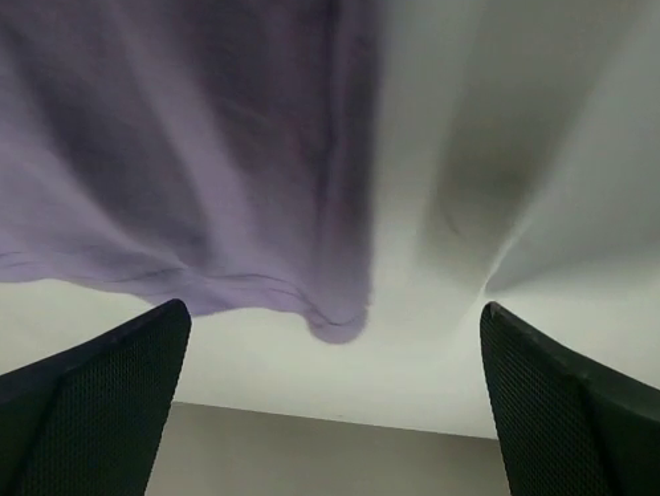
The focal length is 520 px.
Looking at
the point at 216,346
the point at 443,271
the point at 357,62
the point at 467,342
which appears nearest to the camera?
the point at 357,62

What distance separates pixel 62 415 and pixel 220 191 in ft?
0.194

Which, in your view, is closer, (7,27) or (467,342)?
(7,27)

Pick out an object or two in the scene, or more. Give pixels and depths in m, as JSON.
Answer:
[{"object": "lavender hem", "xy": [331, 317], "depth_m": 0.185}]

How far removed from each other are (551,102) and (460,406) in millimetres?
215

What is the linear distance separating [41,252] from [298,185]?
0.314 feet

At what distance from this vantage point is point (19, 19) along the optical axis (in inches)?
3.46

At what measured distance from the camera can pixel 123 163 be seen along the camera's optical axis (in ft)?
0.394

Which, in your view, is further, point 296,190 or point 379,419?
point 379,419

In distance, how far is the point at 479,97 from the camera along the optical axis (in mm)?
90

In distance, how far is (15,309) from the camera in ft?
0.725

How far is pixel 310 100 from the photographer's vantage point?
96 mm

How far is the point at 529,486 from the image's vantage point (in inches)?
4.11

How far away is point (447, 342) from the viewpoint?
19.4 cm

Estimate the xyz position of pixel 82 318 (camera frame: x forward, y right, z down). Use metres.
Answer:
(0.221, -0.103, 0.030)

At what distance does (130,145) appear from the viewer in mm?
114

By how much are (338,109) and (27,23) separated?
5.4 cm

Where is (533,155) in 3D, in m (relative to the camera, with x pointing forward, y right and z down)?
(0.101, 0.040, -0.018)
